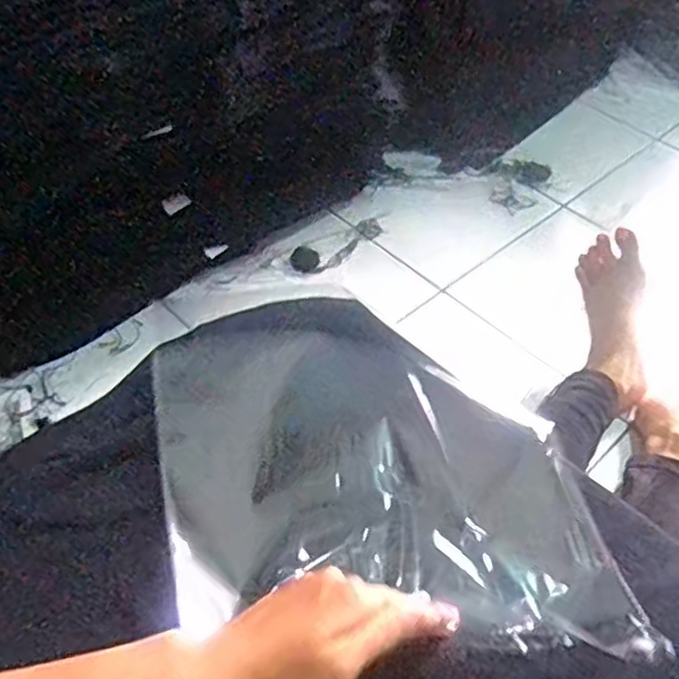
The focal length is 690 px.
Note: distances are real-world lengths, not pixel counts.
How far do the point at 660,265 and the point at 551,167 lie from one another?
268mm

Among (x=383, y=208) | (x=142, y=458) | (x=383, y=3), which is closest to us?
(x=142, y=458)

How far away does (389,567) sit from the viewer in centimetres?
44.3

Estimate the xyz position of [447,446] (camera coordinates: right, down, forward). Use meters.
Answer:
(0.077, 0.077, 0.493)

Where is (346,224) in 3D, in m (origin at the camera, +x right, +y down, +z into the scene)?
(0.011, -0.173, 1.037)

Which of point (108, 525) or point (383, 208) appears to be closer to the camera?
point (108, 525)

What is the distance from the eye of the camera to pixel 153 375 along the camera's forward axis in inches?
20.04

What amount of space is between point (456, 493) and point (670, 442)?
0.403 m

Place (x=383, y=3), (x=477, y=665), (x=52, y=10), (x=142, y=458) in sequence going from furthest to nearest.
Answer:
(x=383, y=3), (x=52, y=10), (x=142, y=458), (x=477, y=665)

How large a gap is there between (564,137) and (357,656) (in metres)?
1.122

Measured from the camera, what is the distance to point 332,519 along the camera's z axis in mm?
464

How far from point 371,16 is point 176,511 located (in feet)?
2.023

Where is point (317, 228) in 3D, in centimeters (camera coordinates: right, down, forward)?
(-3.3, -16.2, 101.3)

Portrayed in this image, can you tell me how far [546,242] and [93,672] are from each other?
895 mm

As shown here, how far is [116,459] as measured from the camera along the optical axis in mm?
464

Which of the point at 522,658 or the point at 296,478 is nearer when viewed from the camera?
the point at 522,658

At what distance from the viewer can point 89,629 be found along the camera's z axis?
403 mm

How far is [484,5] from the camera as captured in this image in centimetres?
105.1

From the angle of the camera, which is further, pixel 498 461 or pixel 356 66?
pixel 356 66

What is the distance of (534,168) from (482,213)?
0.161 metres

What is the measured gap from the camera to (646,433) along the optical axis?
2.613ft

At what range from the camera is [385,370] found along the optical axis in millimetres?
536

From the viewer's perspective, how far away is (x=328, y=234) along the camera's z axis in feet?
3.322
